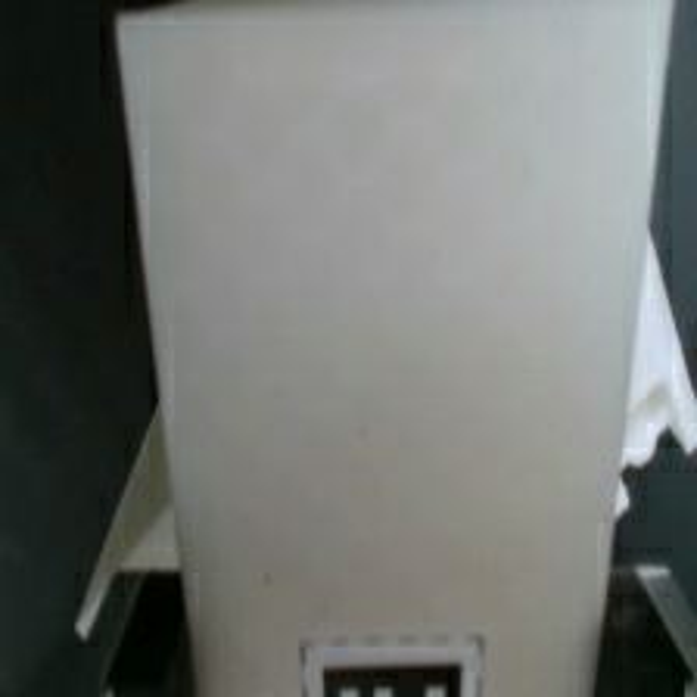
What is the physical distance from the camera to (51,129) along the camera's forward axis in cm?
21.1

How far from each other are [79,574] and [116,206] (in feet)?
0.39

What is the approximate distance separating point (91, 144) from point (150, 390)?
69mm

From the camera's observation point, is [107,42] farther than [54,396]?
No

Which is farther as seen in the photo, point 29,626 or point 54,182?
point 29,626

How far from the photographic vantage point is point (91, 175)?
21.6cm

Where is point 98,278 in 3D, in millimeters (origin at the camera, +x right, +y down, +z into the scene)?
(-117, -17, 227)

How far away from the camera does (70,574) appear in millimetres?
261

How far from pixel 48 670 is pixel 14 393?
0.10 m

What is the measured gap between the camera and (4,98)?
20.8cm

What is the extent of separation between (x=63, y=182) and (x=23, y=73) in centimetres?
2.8

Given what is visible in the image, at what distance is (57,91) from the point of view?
208 millimetres

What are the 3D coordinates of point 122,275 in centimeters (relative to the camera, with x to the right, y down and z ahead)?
(-10.6, -1.7, 22.7)

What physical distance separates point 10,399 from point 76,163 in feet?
0.26

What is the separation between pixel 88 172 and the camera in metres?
0.22

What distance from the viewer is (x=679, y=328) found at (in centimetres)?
24.2

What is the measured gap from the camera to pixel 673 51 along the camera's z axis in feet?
0.70

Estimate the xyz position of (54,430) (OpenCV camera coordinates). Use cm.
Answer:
(-14.7, 2.4, 24.3)

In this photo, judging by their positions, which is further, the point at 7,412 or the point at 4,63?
the point at 7,412

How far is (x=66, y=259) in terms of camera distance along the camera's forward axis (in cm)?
22.4

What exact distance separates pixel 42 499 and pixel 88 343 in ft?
0.19
